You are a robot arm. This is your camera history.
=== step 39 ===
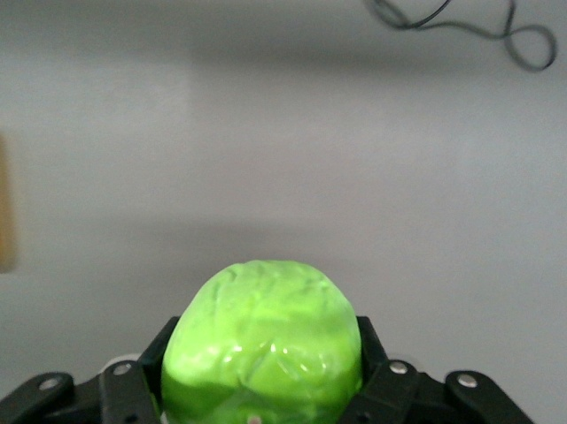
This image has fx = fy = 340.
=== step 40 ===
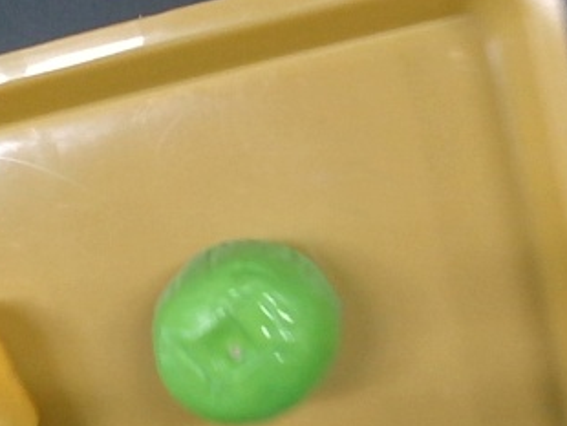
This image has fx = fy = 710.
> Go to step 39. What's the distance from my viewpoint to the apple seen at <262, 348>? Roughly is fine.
109 millimeters
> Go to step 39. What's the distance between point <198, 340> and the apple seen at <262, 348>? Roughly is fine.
23 millimeters
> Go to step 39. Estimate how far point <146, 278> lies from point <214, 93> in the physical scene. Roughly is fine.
331 millimeters
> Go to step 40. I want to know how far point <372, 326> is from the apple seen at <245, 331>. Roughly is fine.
77 millimeters
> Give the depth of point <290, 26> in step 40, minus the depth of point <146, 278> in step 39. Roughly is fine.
-294 millimeters
